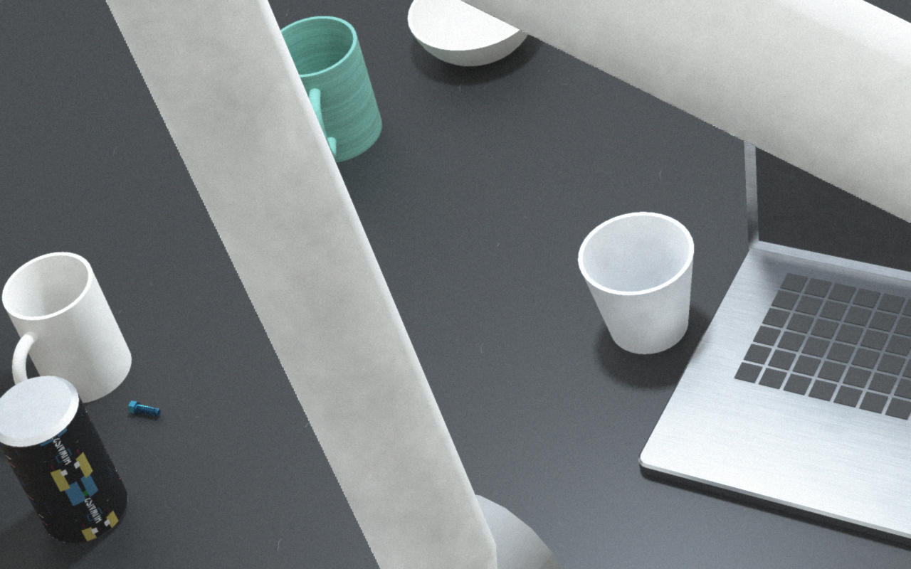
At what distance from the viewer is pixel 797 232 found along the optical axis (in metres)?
1.503

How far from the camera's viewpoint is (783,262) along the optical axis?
151.7cm

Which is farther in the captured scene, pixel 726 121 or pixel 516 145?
pixel 516 145

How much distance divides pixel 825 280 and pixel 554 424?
0.235m

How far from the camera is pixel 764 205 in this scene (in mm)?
1503

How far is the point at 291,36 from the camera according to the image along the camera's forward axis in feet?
5.615

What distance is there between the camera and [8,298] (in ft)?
5.047

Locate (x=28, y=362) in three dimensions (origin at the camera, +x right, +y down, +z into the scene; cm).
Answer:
(-35.1, 6.4, 162.0)

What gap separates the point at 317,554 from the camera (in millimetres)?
1422

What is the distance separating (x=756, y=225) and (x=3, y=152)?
0.719 m

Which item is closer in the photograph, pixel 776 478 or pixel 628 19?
pixel 628 19

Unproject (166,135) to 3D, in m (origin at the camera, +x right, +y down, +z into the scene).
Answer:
(-0.263, -0.135, 1.793)

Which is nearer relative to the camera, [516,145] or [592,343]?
[592,343]

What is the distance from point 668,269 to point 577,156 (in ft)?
0.638

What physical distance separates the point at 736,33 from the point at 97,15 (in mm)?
1285

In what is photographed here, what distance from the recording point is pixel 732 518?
1373 mm

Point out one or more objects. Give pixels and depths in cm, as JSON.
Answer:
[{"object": "bowl", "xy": [462, 33], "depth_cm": 180.6}, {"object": "mug", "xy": [336, 84], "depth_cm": 166.5}]

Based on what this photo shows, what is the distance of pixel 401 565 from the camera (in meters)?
1.151
